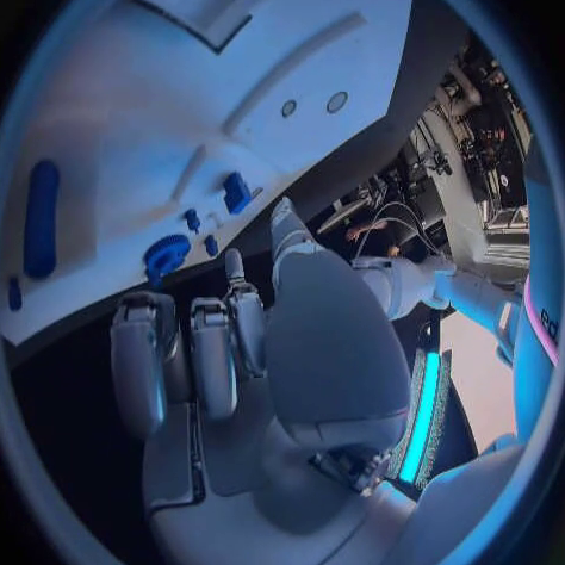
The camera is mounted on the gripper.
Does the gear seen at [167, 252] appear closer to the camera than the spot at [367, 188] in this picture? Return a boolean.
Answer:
True
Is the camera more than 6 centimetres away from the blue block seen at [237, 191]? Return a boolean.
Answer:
True
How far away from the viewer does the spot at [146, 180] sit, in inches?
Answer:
About 3.0 inches from the camera.
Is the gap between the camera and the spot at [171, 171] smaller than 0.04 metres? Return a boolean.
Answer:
False
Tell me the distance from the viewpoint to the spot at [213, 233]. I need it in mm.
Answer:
Approximately 232 millimetres.
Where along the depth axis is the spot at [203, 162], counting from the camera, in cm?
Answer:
Roughly 9.7 centimetres from the viewpoint.
